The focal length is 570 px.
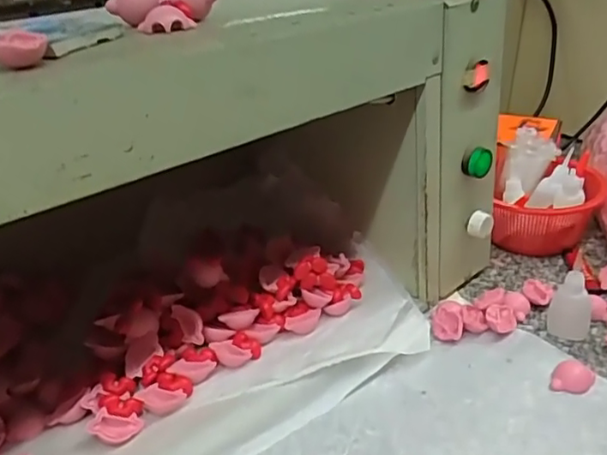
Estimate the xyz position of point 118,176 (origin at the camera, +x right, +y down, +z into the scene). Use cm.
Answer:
(-9.8, -2.7, 30.6)

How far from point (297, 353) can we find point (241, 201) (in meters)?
0.215

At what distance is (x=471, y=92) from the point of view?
491 mm

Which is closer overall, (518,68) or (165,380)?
(165,380)

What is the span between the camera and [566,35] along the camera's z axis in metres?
0.856

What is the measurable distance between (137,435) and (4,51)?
0.284m

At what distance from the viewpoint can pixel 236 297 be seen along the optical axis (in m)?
0.522

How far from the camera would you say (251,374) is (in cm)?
47.2

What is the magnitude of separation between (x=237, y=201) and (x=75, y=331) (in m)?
0.216

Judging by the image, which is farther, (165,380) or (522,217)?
(522,217)

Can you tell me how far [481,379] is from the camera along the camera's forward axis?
48.3 cm

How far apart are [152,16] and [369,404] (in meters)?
0.336

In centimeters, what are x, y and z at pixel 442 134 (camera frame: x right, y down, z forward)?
(12.1, -8.1, 48.6)

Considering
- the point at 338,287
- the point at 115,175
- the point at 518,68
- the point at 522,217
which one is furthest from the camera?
the point at 518,68

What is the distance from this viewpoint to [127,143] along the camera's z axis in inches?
11.97

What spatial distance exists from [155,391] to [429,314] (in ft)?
0.874

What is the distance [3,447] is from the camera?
1.432ft

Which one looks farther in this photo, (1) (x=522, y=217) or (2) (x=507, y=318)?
(1) (x=522, y=217)

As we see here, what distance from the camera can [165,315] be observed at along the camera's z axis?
49.7 cm

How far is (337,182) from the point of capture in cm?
57.9

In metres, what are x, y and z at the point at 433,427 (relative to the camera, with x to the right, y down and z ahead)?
(0.101, 0.155, 0.448)

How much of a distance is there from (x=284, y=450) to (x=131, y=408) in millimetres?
119

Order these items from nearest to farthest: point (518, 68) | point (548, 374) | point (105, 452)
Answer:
point (105, 452) → point (548, 374) → point (518, 68)
